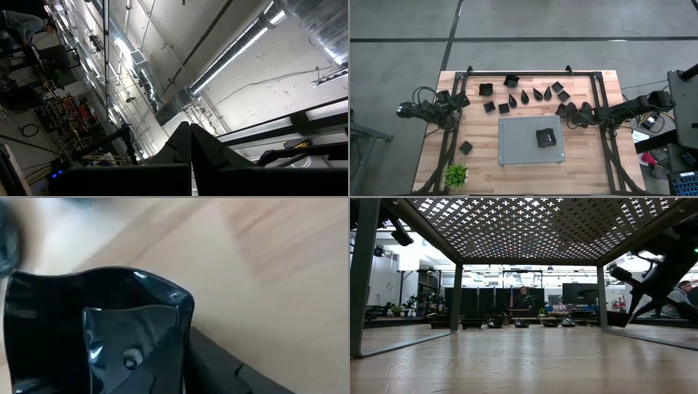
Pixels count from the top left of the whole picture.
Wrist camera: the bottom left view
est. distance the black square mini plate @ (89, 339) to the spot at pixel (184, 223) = 6.3 cm.
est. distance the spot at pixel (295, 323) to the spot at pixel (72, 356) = 9.1 cm.
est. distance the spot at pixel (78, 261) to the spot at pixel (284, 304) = 11.5 cm.
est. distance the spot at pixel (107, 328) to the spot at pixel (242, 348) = 5.5 cm.
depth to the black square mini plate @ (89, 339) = 12.4 cm.
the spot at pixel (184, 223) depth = 12.6 cm.
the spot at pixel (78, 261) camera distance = 16.9 cm.
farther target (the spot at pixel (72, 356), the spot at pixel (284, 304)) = The spot at pixel (72, 356).
